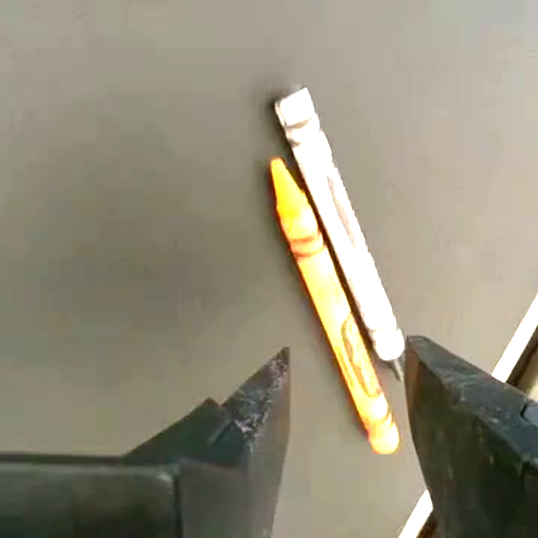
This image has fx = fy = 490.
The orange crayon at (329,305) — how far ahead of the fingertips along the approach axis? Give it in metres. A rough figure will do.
0.02 m
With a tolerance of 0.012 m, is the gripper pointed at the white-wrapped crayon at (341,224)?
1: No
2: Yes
1
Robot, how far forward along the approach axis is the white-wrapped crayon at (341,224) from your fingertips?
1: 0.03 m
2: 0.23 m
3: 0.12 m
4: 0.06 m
1
